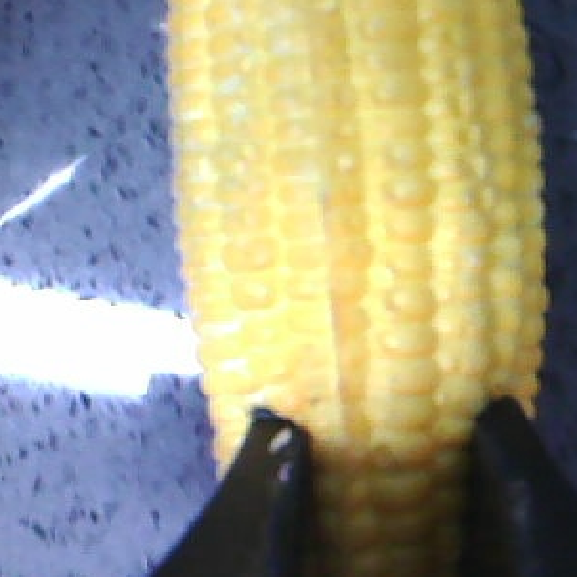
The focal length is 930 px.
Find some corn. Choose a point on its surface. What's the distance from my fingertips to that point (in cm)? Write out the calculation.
Where the fingertips would meet: pixel (368, 471), depth ≈ 11.7 cm
Corn: pixel (358, 123), depth ≈ 10.3 cm
Forward = object depth - fingertip depth = 10.3 - 11.7 = -1.4 cm
Right of the fingertips ≈ -0.1 cm
Down from the fingertips ≈ -4.2 cm
Straight-line distance = √(forward² + right² + down²) = √((-1.4)² + (-0.1)² + (-4.2)²) = 4.4 cm
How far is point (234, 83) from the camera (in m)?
0.105
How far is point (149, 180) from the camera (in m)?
0.160
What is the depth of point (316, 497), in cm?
10.0
